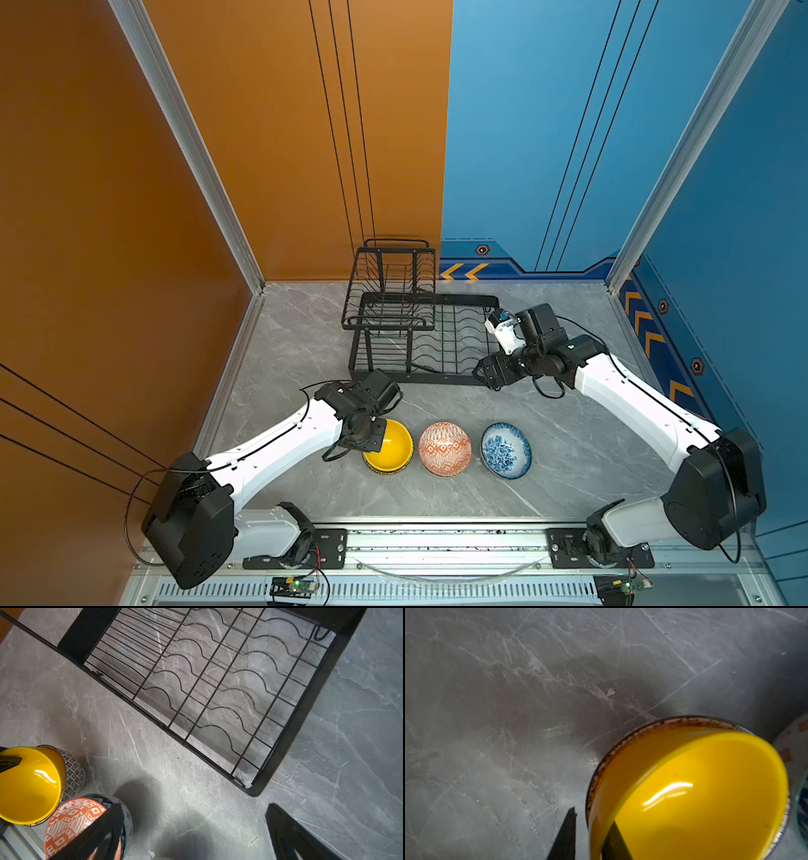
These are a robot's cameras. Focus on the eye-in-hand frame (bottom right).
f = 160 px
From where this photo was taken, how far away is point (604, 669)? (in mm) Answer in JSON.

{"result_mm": 138}

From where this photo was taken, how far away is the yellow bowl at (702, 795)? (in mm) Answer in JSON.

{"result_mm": 129}

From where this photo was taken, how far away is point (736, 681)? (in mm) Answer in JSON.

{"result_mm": 146}

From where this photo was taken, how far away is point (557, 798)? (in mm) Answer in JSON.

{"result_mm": 174}

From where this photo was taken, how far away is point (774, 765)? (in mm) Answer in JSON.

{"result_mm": 89}

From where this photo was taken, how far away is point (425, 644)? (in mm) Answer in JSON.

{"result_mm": 124}

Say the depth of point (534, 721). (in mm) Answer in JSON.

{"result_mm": 149}

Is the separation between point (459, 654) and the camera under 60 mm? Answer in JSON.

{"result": false}

